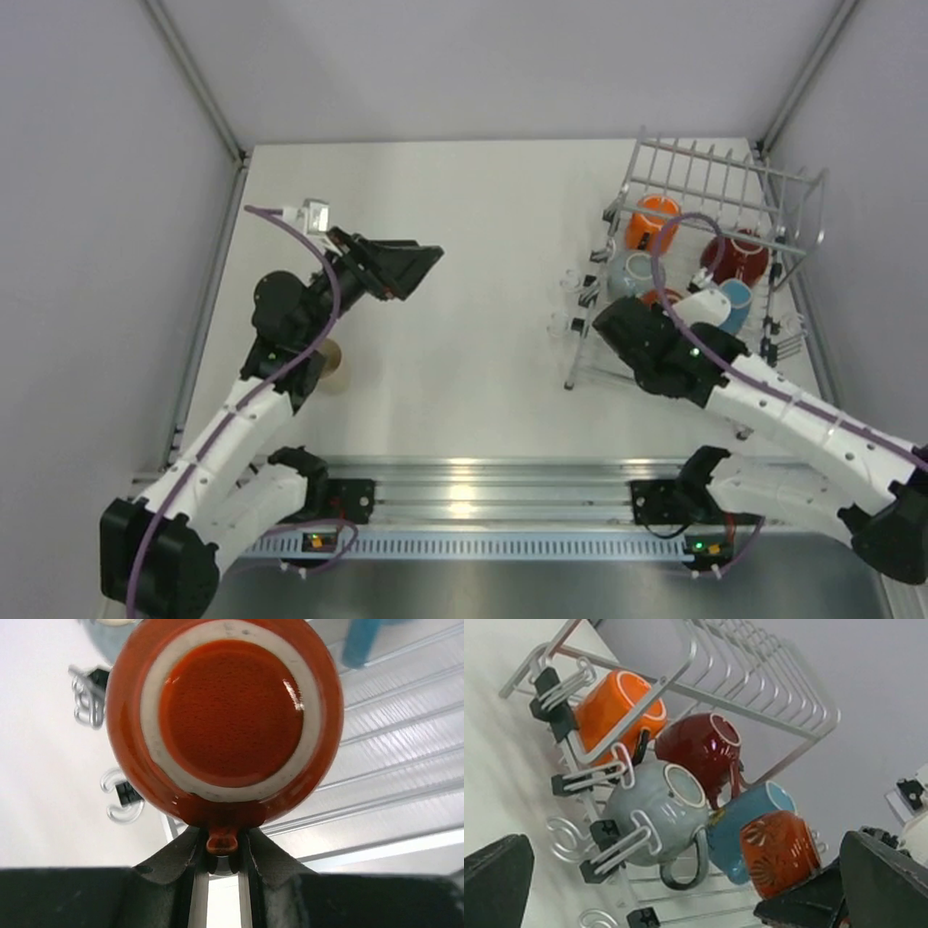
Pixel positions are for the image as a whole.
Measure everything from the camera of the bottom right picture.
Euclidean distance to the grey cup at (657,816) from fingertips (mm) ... 352
